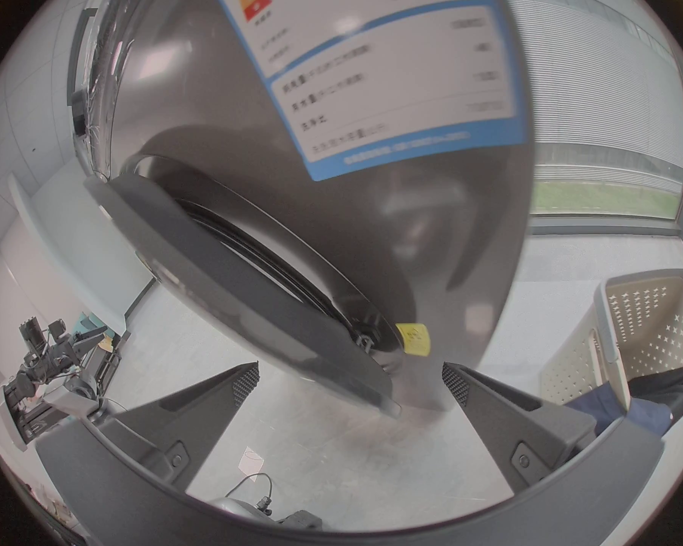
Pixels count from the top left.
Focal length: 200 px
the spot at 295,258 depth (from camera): 115 millimeters.
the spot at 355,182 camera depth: 61 millimeters.
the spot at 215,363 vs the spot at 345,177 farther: The spot at 215,363.
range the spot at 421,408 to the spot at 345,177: 599 millimeters.
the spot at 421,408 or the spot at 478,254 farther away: The spot at 421,408.
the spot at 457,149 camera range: 41 millimeters.
